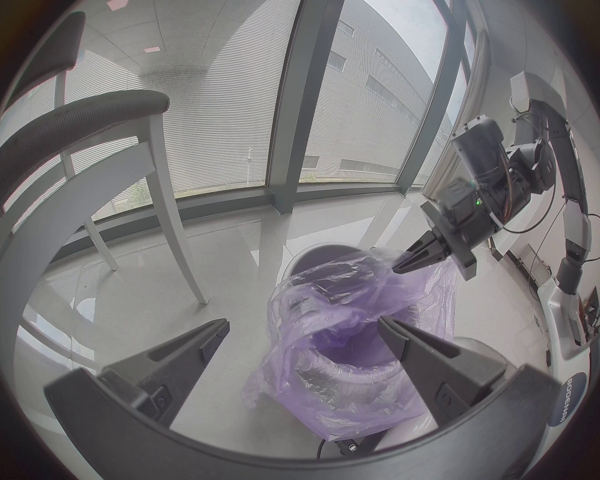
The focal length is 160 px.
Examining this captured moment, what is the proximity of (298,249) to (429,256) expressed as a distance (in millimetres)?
461

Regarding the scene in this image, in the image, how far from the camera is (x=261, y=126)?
561 mm

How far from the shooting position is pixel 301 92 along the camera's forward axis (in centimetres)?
41.8

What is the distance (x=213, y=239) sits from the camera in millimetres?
534

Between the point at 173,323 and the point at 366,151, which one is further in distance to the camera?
the point at 366,151

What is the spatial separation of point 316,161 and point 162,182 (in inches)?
31.69

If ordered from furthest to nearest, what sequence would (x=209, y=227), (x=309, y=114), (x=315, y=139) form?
(x=315, y=139) > (x=209, y=227) > (x=309, y=114)

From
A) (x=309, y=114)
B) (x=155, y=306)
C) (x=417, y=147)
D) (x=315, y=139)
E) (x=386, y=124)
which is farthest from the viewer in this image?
(x=417, y=147)

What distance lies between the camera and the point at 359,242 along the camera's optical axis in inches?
28.18

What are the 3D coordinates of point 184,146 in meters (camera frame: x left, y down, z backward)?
(0.414, -0.340, -0.457)

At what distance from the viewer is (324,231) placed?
71.0 centimetres

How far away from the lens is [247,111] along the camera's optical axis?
1.616ft

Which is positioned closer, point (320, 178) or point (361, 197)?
point (320, 178)

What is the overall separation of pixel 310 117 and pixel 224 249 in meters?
0.548

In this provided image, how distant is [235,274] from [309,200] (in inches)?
22.98

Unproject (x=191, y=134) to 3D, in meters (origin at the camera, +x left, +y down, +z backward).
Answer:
(0.382, -0.378, -0.443)

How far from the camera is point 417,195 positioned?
1678 mm

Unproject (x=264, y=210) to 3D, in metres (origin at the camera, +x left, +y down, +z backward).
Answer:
(0.157, -0.139, -0.723)

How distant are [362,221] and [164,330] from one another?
94.5cm

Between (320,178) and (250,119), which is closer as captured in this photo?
(250,119)

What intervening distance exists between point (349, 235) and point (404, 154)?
45.67 inches

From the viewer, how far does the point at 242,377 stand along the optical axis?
278 mm

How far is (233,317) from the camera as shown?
0.371m
